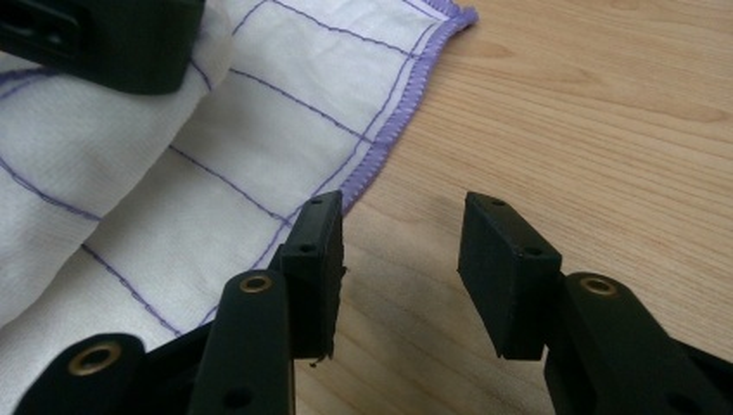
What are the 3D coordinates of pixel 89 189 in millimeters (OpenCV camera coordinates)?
(-76, -5, 103)

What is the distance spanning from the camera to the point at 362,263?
121mm

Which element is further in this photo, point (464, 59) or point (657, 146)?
point (464, 59)

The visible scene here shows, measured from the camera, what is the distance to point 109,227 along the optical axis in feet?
0.424

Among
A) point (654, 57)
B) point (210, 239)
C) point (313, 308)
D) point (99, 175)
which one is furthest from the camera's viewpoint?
point (654, 57)

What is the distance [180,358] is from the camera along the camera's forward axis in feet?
0.213

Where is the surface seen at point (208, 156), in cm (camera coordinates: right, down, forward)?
(-6.0, -1.9, 14.3)

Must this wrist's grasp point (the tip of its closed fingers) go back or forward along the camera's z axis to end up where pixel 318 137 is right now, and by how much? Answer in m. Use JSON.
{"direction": "forward", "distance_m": 0.033}

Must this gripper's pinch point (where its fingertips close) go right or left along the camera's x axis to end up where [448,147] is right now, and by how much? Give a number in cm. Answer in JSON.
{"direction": "right", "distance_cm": 2.2}

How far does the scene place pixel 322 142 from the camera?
144 mm

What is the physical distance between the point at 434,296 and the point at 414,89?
8.3 centimetres

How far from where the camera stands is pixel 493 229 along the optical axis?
0.076 meters

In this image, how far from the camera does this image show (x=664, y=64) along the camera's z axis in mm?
157

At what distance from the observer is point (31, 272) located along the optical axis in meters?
0.104

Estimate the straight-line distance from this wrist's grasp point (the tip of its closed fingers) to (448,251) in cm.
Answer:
2.2

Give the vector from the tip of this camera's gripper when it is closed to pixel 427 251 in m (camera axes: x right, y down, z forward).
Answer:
(0.011, 0.008, 0.009)

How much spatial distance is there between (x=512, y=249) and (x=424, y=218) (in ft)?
0.197

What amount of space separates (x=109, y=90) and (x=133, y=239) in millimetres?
53

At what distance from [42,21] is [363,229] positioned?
0.096 m

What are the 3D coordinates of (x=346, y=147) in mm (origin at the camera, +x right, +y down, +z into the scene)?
(-7, -22, 142)

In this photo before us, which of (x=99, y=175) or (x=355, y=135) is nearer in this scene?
(x=99, y=175)

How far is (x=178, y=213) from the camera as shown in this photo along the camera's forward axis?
131 millimetres

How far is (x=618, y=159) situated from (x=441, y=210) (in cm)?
6.8

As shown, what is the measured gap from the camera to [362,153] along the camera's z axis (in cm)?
14.0

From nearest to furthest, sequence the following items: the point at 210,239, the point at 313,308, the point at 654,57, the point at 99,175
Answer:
the point at 313,308 < the point at 99,175 < the point at 210,239 < the point at 654,57

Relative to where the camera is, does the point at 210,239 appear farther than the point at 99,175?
Yes

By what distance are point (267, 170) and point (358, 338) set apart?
0.069m
